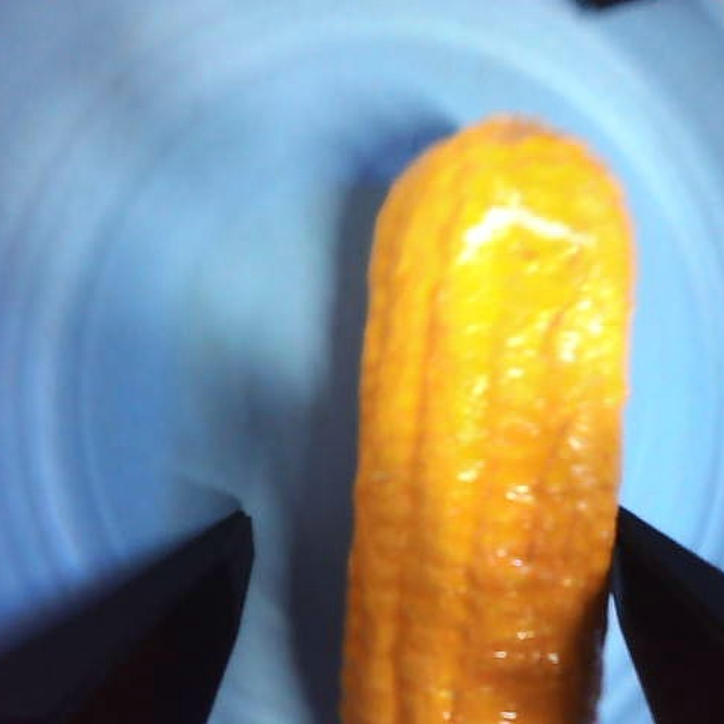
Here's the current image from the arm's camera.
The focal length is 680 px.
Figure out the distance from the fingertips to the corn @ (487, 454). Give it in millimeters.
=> 26
